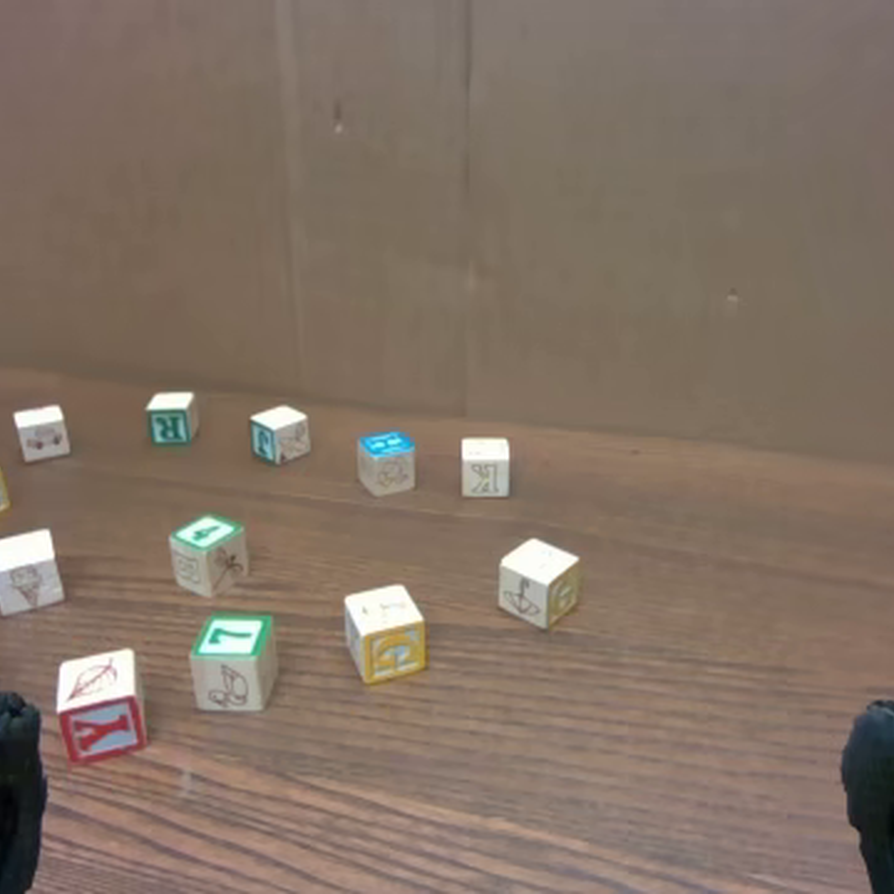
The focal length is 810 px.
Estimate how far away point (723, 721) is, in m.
0.347
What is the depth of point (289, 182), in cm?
61.4
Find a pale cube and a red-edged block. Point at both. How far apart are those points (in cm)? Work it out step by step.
Pale cube: at (234, 646), depth ≈ 34.6 cm
Red-edged block: at (103, 731), depth ≈ 32.2 cm
Offset across the image ≈ 5.4 cm
Depth offset = 34.6 − 32.2 = 2.4 cm
Total distance = √(offset across the image² + depth offset²) = √(5.4² + 2.4²) = 5.9 cm
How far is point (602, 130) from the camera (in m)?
0.536
